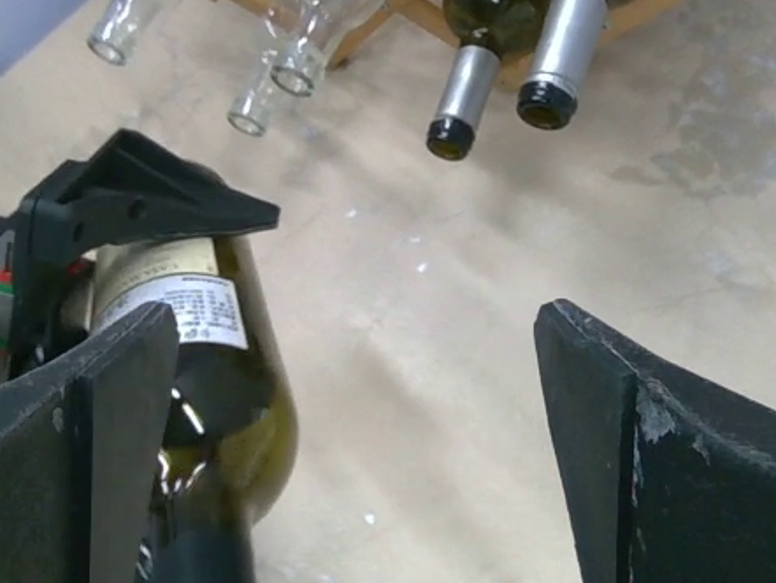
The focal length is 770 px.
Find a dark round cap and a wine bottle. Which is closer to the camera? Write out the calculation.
Dark round cap: pixel (548, 106), depth: about 36.0 cm
Wine bottle: pixel (227, 453), depth: about 23.6 cm
Compare the depths: 23.6 < 36.0
Closer to the camera: wine bottle
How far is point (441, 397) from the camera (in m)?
0.477
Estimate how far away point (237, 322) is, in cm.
27.7
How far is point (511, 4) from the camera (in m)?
0.476
